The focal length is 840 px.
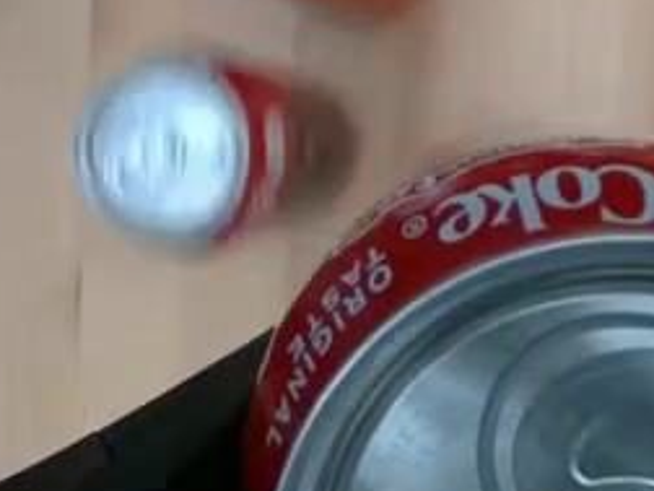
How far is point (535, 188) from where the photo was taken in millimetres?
71

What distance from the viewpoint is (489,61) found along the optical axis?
34.9cm

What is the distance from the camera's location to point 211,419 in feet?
0.270

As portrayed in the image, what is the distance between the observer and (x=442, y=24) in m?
0.353

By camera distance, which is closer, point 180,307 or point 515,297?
point 515,297

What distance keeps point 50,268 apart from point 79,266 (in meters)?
0.014

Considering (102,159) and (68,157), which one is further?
(68,157)

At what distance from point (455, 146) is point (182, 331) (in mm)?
148

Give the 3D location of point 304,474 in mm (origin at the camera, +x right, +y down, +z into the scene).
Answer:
(-1, 19, 71)

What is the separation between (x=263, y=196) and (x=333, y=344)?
0.624 ft

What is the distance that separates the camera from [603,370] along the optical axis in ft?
0.217

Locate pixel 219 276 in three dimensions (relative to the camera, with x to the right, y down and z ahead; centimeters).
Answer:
(-4.5, 1.3, 39.1)

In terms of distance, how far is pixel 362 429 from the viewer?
2.76 inches

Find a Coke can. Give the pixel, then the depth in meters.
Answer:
[616,442], 0.067 meters

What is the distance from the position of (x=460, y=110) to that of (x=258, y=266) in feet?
0.371

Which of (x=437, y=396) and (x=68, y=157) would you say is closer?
(x=437, y=396)

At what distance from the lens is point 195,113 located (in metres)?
0.256

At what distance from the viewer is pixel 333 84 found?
36.8cm
